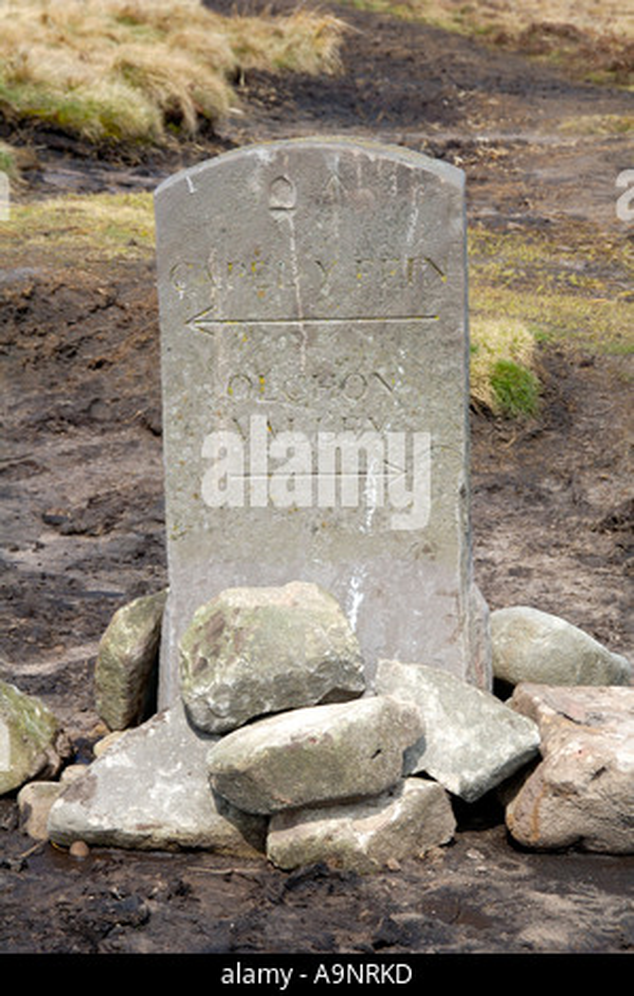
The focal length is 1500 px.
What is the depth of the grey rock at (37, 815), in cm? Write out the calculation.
Edge pixels: (52, 781), (35, 841)
True size ≈ 22.6 cm
Size in pixels = √((52 − 35)² + (841 − 781)²) = 62 px
Depth = focal length × true size ÷ size in pixels = 1500 × 22.6 ÷ 62 = 546.8 cm
